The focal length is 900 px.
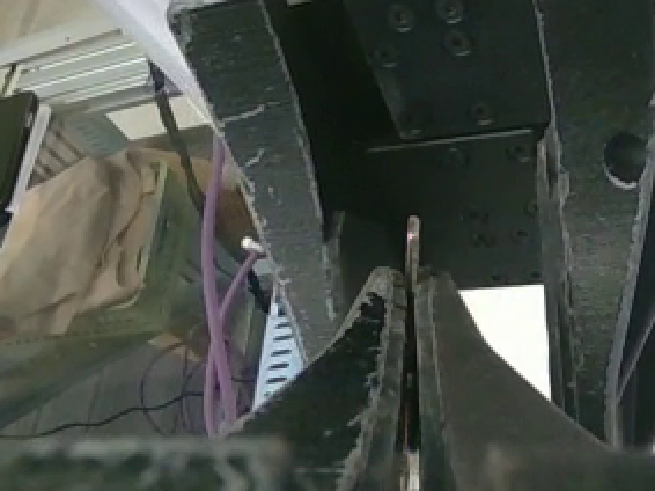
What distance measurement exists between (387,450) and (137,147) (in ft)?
3.551

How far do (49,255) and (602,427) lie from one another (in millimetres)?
1018

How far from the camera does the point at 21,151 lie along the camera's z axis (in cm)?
93.1

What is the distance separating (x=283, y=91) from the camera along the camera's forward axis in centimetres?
16.9

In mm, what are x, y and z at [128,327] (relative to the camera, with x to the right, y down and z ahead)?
(-227, 93, 1079)

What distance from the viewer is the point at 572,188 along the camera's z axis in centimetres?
15.4

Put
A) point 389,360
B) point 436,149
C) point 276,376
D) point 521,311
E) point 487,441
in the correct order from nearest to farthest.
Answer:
point 487,441, point 389,360, point 436,149, point 521,311, point 276,376

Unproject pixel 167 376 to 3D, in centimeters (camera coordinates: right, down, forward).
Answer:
(-19.6, 16.1, 116.3)

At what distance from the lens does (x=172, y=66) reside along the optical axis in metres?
0.537

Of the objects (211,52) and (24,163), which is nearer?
(211,52)

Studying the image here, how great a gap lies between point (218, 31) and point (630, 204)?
81mm

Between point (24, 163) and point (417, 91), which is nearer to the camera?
point (417, 91)

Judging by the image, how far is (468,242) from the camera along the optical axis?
21.0 centimetres

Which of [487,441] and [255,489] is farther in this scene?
[487,441]

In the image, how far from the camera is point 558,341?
161mm

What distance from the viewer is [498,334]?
0.612m

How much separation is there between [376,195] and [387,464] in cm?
12.6

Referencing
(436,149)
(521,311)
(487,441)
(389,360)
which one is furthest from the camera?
(521,311)

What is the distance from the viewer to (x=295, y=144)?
173 mm

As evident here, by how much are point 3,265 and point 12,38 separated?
5.705 feet

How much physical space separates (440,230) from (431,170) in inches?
0.74

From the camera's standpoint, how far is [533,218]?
20.1 cm

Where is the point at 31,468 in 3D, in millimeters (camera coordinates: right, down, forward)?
(-11, 8, 36)
